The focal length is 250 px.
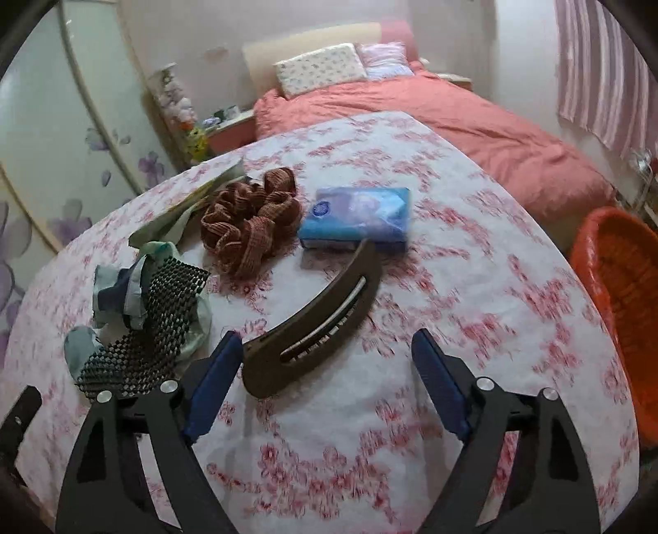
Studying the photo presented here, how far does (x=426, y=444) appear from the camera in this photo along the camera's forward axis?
0.289 ft

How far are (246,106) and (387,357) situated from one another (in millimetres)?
2264

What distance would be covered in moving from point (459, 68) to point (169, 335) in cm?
299.6

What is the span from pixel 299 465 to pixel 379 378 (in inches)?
2.32

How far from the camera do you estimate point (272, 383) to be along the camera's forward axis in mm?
112

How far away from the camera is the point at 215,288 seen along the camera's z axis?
0.171 meters

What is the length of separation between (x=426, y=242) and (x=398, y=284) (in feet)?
0.129

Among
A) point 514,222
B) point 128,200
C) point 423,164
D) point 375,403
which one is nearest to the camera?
point 375,403

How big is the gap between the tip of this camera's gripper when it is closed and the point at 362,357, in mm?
19

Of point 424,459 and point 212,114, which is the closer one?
point 424,459

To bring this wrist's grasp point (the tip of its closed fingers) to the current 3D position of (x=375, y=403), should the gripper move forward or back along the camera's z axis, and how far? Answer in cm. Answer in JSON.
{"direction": "back", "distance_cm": 2.3}

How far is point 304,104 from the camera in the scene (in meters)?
1.332

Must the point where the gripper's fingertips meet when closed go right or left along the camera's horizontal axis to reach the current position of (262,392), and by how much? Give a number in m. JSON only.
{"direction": "left", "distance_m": 0.034}

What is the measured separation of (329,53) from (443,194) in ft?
6.516

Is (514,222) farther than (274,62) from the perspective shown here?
No

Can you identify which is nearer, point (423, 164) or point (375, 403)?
point (375, 403)

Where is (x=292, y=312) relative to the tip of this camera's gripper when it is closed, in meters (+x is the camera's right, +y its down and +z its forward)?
(-0.023, -0.010, 0.018)

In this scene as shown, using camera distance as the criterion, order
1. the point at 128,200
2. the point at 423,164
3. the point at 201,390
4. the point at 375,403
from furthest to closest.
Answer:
the point at 128,200 → the point at 423,164 → the point at 375,403 → the point at 201,390

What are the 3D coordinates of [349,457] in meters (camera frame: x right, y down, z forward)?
(0.009, 0.086, 0.091)

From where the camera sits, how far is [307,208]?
0.209m

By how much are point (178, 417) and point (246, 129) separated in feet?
6.449

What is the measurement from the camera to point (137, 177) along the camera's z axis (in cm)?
121.3

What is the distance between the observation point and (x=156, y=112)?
1429mm

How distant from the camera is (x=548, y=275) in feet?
0.405

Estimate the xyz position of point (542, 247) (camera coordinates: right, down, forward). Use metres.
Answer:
(0.156, -0.015, 0.137)

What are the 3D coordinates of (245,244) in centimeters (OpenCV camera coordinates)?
(-5.6, -1.6, 16.2)

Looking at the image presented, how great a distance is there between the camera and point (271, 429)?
0.105 metres
